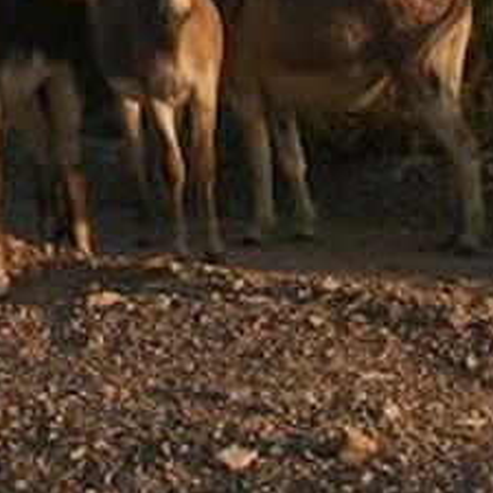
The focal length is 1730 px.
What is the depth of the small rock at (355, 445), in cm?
692.2
